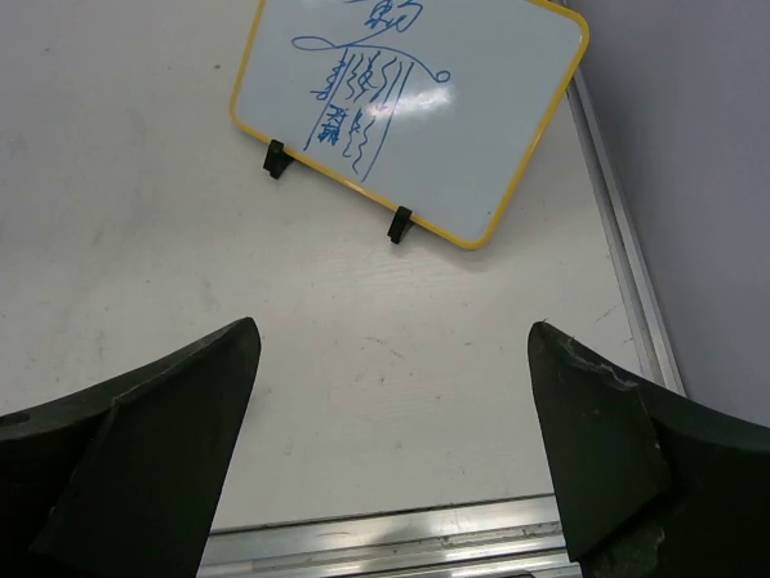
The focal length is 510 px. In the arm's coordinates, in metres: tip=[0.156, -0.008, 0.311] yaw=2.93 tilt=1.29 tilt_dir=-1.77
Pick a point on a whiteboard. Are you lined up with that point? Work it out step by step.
Whiteboard: pixel (410, 78)
Going straight down, the gripper lands at: (414, 434)
Offset right in the image ≈ -0.005 m
Offset up in the image ≈ 0.295 m
Image right, in the arm's axes = (cos(yaw), sin(yaw)) = (cos(2.93), sin(2.93)) = (-0.978, 0.210)
Image up, in the arm's axes = (-sin(yaw), cos(yaw)) = (-0.210, -0.978)
Move = offset right × image right + offset up × image up = -0.005 × (-0.978, 0.210) + 0.295 × (-0.210, -0.978) = (-0.057, -0.290) m
New position = tip + move = (0.156, -0.008) + (-0.057, -0.290) = (0.099, -0.298) m
Distance to move = √((-0.057)² + (-0.290)²) = 0.296 m
Lined up (within 0.02 m)? 0.296 ≥ 0.02, so no
